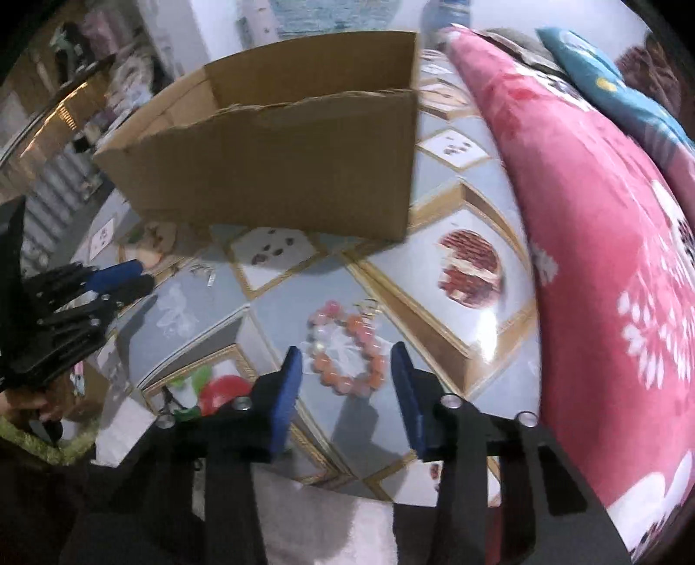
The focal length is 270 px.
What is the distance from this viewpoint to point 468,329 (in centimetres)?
15.5

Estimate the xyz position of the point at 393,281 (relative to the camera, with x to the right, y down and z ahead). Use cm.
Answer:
(3.2, -0.5, 17.8)

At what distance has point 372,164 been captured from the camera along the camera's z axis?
131 mm

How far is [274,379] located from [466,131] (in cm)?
31.5

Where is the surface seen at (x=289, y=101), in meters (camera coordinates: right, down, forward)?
(-0.075, -0.255, 0.294)

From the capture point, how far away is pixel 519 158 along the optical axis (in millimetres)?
241

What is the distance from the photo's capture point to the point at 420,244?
0.615ft

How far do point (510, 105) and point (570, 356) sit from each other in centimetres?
33.8

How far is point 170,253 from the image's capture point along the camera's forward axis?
224mm

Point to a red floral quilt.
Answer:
[608,260]

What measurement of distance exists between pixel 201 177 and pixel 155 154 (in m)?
0.045

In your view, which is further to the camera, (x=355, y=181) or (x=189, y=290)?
(x=189, y=290)

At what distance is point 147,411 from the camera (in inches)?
6.16

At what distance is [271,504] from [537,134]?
0.428 m

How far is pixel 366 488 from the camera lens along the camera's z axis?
12.3 centimetres

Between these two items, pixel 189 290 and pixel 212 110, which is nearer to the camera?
pixel 189 290

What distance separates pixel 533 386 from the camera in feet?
0.462

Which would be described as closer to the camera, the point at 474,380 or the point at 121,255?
the point at 474,380
